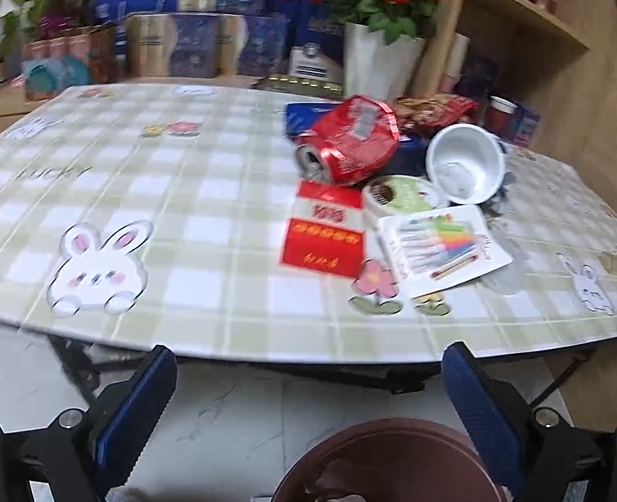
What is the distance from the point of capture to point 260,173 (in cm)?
34.3

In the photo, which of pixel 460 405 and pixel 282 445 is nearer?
pixel 460 405

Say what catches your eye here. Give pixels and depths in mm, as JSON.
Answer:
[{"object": "round lid", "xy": [401, 193], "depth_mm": 310}, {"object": "red box", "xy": [325, 232], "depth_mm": 241}, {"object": "brown bin", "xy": [421, 466], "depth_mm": 353}, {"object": "checked tablecloth", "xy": [140, 190], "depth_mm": 285}, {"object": "white bowl", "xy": [466, 162], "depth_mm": 358}, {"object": "candle card", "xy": [443, 249], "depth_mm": 257}]

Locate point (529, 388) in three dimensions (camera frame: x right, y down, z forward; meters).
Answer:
(0.601, 0.374, 0.749)

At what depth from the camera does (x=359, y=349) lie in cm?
20.0

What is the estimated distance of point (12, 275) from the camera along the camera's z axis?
18.1 cm

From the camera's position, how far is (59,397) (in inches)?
21.09

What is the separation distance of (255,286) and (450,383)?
0.150 meters

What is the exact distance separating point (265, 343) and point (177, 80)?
74.9cm

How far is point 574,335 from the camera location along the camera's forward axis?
0.780 ft

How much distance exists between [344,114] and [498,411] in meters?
0.319

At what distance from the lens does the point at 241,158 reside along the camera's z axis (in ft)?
1.188

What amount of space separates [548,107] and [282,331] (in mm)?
982

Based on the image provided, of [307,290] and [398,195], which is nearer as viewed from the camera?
[307,290]

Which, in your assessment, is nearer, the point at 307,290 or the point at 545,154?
the point at 307,290

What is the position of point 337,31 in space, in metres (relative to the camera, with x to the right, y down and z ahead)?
(0.077, -0.579, 0.780)

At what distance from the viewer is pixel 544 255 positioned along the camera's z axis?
1.084 feet

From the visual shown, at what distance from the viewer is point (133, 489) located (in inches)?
17.84
